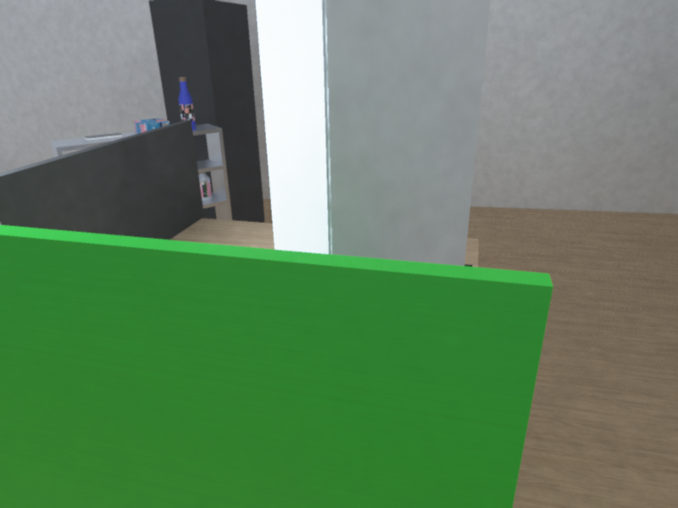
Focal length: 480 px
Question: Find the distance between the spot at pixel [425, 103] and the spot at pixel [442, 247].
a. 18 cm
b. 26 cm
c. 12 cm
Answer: b

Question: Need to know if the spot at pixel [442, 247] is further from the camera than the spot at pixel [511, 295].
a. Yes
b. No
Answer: a

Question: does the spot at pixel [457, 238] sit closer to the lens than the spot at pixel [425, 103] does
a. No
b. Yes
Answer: a

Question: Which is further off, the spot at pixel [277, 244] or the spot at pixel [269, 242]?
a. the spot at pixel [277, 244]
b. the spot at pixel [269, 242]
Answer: b

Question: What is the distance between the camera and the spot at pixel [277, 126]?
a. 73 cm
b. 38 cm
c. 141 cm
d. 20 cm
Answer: a

